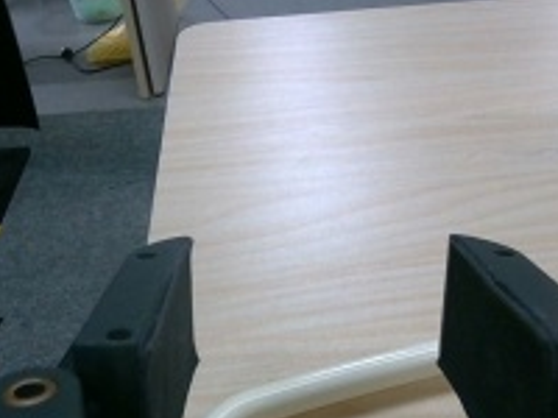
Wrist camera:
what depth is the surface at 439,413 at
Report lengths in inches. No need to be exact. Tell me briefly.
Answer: Depth: 8 inches.
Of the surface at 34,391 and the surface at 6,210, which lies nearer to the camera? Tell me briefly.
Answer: The surface at 34,391 is closer.
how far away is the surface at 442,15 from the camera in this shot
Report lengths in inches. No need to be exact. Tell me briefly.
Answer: 18 inches from the camera.
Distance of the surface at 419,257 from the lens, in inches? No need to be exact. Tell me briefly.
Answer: 10 inches.
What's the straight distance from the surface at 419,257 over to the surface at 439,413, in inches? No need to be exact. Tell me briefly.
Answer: They're about 3 inches apart.
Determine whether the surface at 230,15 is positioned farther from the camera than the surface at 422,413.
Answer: Yes.
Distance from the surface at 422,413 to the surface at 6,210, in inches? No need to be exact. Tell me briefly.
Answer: ~52 inches
